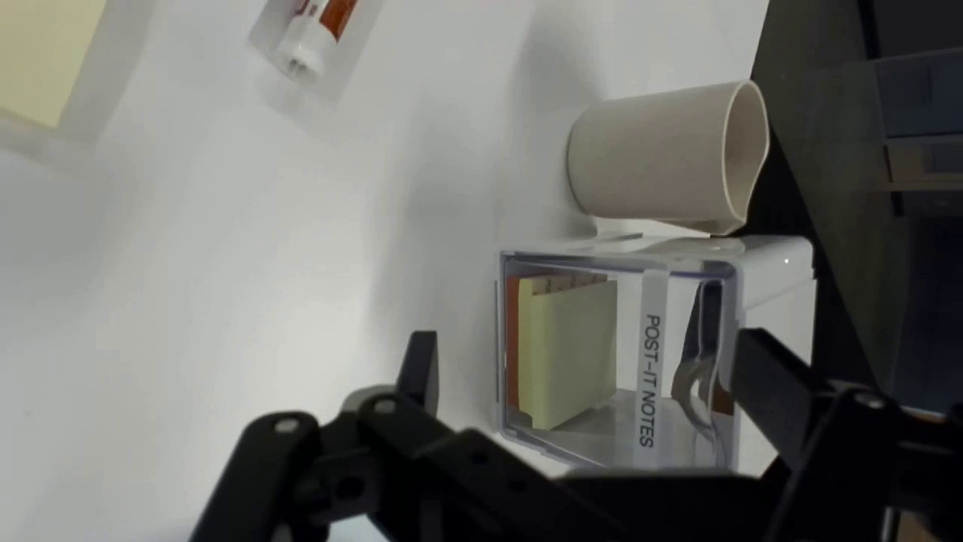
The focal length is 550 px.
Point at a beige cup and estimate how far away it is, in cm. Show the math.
Pixel: (670, 147)
Edge pixels: (570, 181), (767, 152)
Apparent size = √((767 − 570)² + (181 − 152)²) = 199 px
Real size ≈ 12.3 cm
Distance from the camera = focal length × real size ÷ apparent size = 550 × 12.3 ÷ 199 = 34.0 cm
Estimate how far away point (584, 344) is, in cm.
33.0
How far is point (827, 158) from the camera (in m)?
3.772
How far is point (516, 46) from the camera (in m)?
0.316
